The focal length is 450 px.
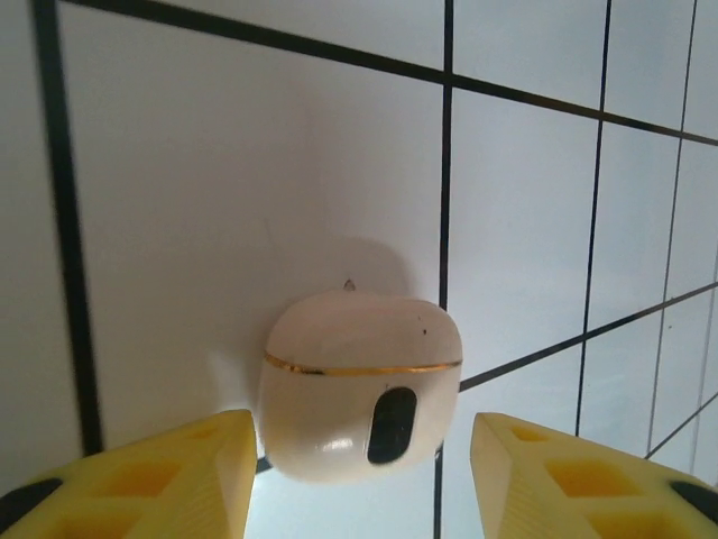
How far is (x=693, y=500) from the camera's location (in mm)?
60

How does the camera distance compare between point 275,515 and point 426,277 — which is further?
point 426,277

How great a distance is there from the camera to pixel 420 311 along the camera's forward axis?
108 millimetres

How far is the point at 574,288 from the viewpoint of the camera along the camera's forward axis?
197 millimetres

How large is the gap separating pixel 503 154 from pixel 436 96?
3.7 centimetres

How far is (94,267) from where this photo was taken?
83 mm

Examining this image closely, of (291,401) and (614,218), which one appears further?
(614,218)

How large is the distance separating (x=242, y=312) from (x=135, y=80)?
0.170 ft

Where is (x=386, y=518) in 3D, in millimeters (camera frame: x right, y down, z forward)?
(9, 78, 140)

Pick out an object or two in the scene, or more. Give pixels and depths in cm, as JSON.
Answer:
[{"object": "white tiled worktop", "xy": [226, 168], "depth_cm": 9.5}, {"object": "charging case", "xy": [359, 387], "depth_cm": 9.5}]

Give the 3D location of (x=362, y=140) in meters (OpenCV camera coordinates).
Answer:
(0.002, -0.034, 0.116)

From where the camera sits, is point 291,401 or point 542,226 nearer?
point 291,401

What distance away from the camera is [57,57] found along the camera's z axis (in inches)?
2.97

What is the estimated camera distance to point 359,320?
9.8cm

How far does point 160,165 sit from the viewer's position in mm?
87

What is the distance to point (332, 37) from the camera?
10.7 centimetres

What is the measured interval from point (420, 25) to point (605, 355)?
187 mm

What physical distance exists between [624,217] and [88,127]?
0.753 ft
